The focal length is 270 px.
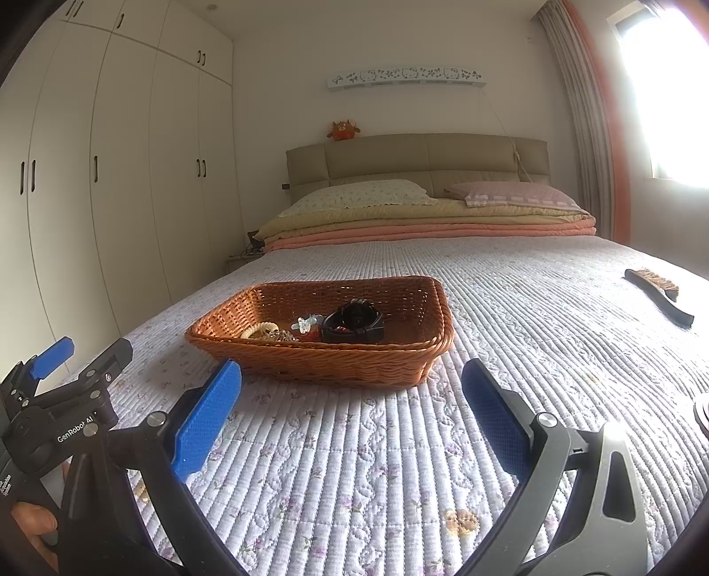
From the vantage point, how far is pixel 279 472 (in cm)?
16.5

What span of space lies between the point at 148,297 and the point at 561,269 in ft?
5.460

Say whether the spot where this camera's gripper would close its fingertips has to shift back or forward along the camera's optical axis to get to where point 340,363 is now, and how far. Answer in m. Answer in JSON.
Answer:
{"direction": "forward", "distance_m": 0.097}

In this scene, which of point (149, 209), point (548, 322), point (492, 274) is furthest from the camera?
point (149, 209)

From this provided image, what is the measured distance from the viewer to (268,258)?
104.6 cm

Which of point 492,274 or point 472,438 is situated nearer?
point 472,438

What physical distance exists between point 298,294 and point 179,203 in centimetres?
141.5

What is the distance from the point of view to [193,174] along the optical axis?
1.426m

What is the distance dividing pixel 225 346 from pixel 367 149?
5.548ft

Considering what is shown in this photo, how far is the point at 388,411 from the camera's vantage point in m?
0.222

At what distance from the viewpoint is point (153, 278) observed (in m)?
1.141

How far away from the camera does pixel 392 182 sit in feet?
4.103

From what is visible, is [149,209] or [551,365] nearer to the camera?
[551,365]

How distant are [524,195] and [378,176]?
3.014ft

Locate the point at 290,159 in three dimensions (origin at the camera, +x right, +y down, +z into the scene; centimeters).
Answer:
(-43.1, -89.2, 171.4)

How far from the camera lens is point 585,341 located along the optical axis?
0.252 m

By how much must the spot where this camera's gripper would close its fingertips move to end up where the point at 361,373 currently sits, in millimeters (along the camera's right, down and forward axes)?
(7, 40, 108)

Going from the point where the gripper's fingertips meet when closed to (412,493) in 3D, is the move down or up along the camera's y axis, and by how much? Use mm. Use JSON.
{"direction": "down", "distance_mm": 96}

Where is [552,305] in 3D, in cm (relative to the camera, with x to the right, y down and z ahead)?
(33.2, 3.0, 36.8)

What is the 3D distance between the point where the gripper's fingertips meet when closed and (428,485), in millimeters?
106

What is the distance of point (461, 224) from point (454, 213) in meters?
0.059

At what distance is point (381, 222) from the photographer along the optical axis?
1.179m

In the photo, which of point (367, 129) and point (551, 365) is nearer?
point (551, 365)

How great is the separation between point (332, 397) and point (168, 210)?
59.79 inches

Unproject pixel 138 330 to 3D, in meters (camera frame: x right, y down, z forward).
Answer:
(-0.450, 0.089, 0.440)

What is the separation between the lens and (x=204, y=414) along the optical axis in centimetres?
7.5

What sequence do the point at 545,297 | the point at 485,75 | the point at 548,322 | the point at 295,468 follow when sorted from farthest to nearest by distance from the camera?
the point at 485,75
the point at 545,297
the point at 548,322
the point at 295,468
